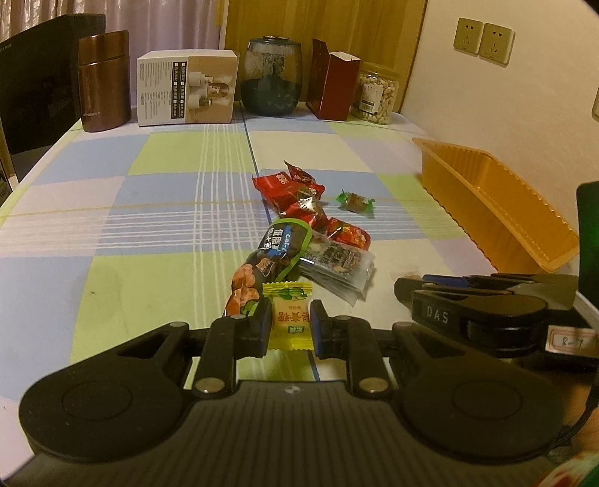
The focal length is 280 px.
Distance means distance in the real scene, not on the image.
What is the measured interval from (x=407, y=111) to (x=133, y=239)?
0.758m

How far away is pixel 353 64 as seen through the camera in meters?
0.477

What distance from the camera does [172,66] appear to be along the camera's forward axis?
0.383 metres

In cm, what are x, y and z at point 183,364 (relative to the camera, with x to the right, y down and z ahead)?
(-3.6, 4.2, 8.1)

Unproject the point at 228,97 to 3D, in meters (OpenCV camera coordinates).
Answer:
(-0.113, -0.250, 0.452)

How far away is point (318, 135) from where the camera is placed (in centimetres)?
48.4

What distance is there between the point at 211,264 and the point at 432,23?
78.2 centimetres

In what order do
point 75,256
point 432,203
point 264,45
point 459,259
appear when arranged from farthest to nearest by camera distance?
1. point 264,45
2. point 432,203
3. point 459,259
4. point 75,256

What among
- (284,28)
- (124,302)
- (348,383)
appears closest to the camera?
(348,383)

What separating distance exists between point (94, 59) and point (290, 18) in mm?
425

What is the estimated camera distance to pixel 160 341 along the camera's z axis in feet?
0.267

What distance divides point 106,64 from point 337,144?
1.490 ft

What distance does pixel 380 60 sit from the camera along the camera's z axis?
60.3cm

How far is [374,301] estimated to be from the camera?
0.729 feet

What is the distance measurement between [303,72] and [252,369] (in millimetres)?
639

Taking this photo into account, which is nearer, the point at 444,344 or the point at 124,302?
the point at 444,344

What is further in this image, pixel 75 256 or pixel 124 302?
pixel 75 256

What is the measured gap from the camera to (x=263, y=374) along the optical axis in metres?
0.167

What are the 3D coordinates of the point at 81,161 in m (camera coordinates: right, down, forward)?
(-0.325, -0.117, 0.332)

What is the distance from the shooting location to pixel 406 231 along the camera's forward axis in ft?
0.986

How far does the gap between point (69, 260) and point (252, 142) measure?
0.322m

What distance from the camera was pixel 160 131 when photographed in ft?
1.408
